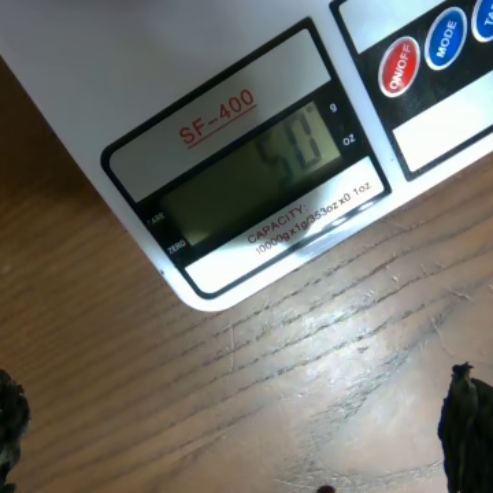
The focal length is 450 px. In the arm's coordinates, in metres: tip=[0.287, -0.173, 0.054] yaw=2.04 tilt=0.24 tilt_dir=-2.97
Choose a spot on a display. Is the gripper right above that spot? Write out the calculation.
Display: pixel (236, 189)
Spot straight below the gripper: (223, 315)
Offset right in the picture ≈ 0.004 m
Offset up in the picture ≈ 0.041 m
Picture right, in the arm's axes = (cos(yaw), sin(yaw)) = (cos(2.04), sin(2.04)) = (-0.452, 0.892)
Picture up, in the arm's axes = (-sin(yaw), cos(yaw)) = (-0.892, -0.452)
Move = offset right × picture right + offset up × picture up = 0.004 × (-0.452, 0.892) + 0.041 × (-0.892, -0.452) = (-0.038, -0.015) m
Goal = tip + move = (0.287, -0.173) + (-0.038, -0.015) = (0.249, -0.188) m
Distance to move = √((-0.038)² + (-0.015)²) = 0.041 m
Lined up (within 0.02 m)? 0.041 ≥ 0.02, so no
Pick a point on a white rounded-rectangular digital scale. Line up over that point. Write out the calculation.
White rounded-rectangular digital scale: pixel (259, 118)
Spot straight below the gripper: (223, 315)
Offset right in the picture ≈ 0.010 m
Offset up in the picture ≈ 0.061 m
Picture right, in the arm's axes = (cos(yaw), sin(yaw)) = (cos(2.04), sin(2.04)) = (-0.452, 0.892)
Picture up, in the arm's axes = (-sin(yaw), cos(yaw)) = (-0.892, -0.452)
Move = offset right × picture right + offset up × picture up = 0.010 × (-0.452, 0.892) + 0.061 × (-0.892, -0.452) = (-0.059, -0.019) m
Goal = tip + move = (0.287, -0.173) + (-0.059, -0.019) = (0.228, -0.192) m
Distance to move = √((-0.059)² + (-0.019)²) = 0.062 m
Lined up to begin with (within 0.02 m)? 0.062 ≥ 0.02, so no
